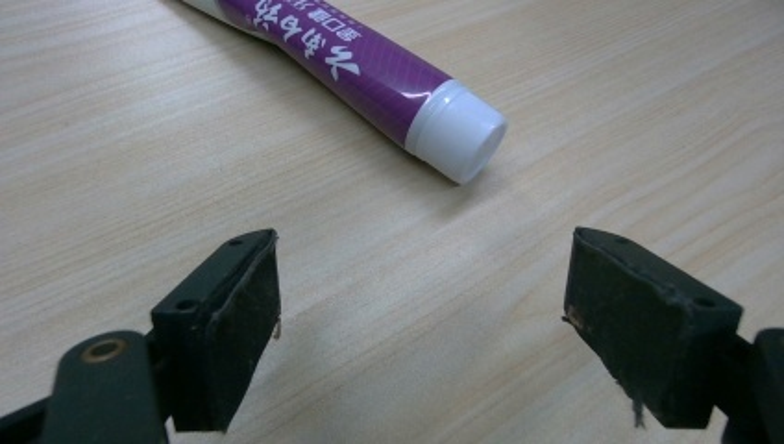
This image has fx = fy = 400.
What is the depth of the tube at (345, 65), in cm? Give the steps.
Physical size ≈ 2.5 cm
Edges: (331, 88), (370, 29)
Size in pixels = √((370 − 331)² + (88 − 29)²) = 71 px
Depth = focal length × physical size ÷ size in pixels = 400 × 2.5 ÷ 71 = 14.1 cm
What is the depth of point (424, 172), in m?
0.150
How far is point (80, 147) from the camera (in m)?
0.145
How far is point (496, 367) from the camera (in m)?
0.117
